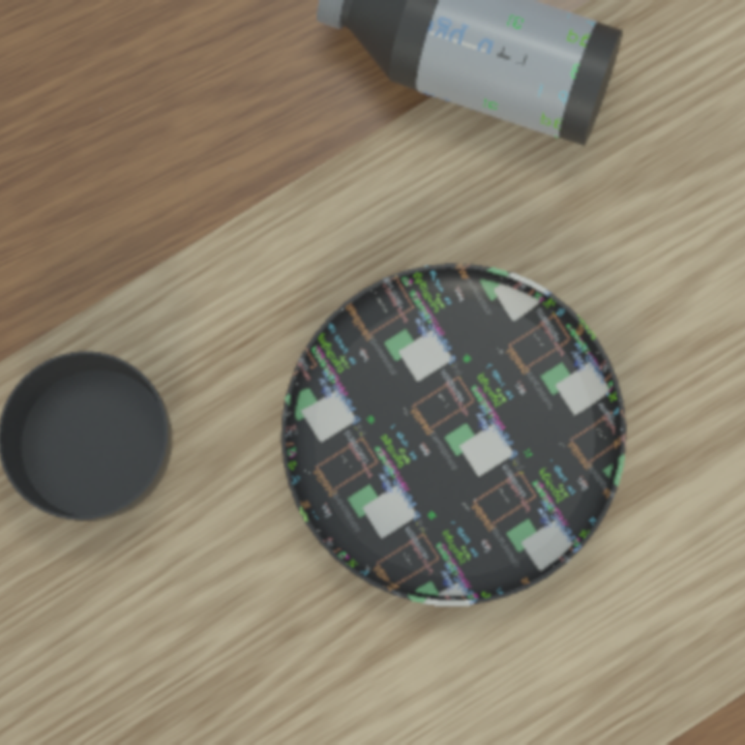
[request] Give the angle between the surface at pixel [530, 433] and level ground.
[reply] Around 0 degrees.
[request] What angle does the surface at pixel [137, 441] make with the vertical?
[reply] Around 90 degrees.
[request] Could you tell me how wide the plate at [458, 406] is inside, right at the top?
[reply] Around 0.183 meters.
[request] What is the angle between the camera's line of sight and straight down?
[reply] Around 11 degrees.
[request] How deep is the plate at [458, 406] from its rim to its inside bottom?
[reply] Around 0.018 meters.
